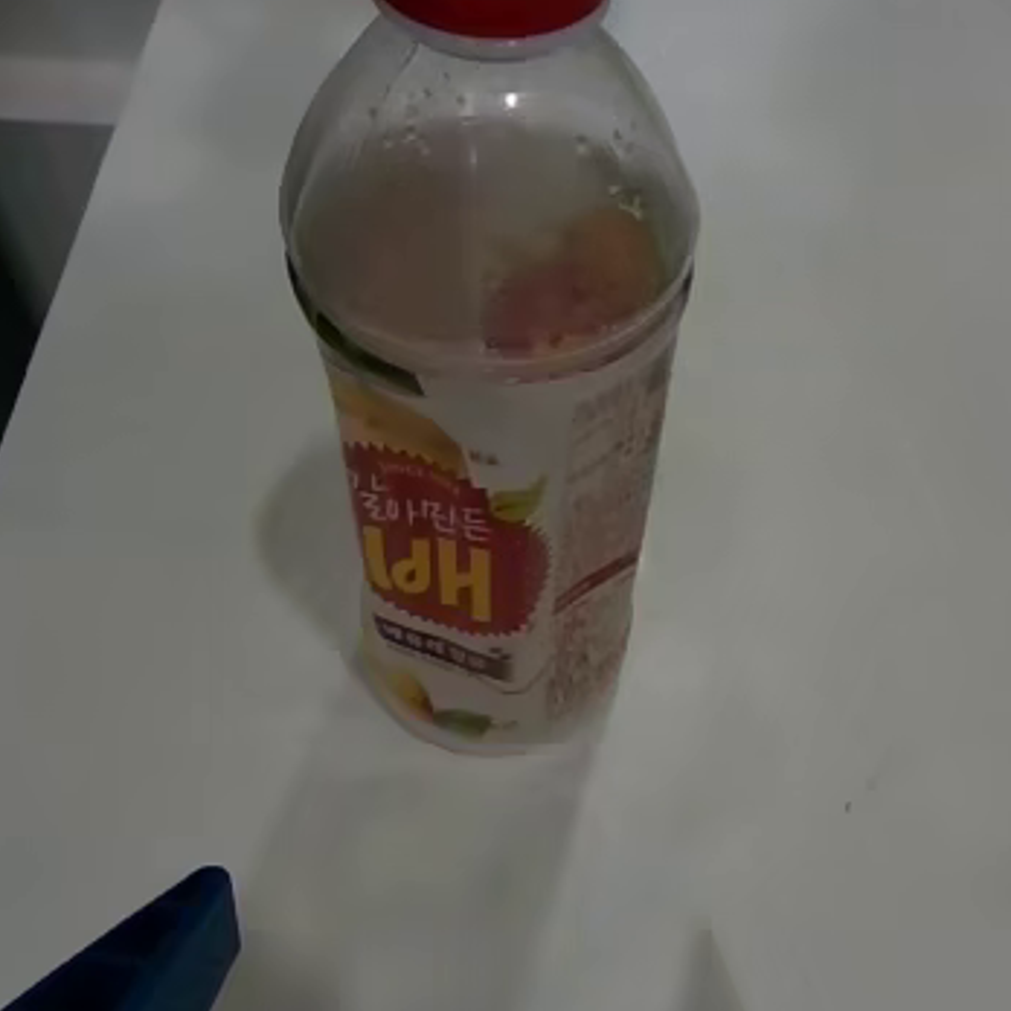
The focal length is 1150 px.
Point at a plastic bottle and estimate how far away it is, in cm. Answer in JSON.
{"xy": [492, 329], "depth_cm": 16.3}
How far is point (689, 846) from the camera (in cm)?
27.7
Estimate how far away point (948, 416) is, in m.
0.372
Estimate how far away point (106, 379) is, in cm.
33.7
